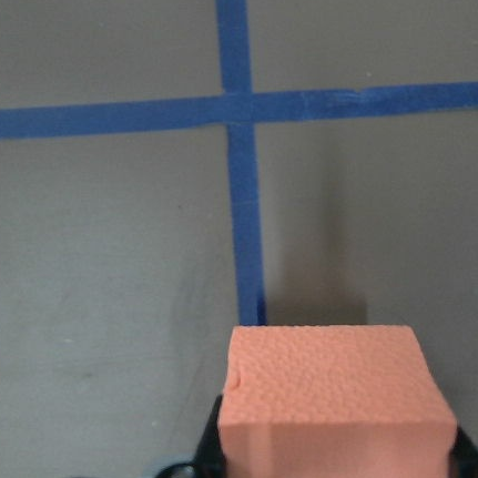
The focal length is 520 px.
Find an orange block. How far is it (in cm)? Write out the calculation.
Location: (335, 414)
Opposite edges: (220, 413), (451, 413)
Apparent size = 451 - 220 = 231 px
Actual size ≈ 5.8 cm
Distance = focal length * actual size / apparent size = 520 * 5.8 / 231 = 13.1 cm
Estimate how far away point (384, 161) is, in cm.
17.6
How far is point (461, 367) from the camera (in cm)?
18.9
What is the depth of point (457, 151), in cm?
17.5
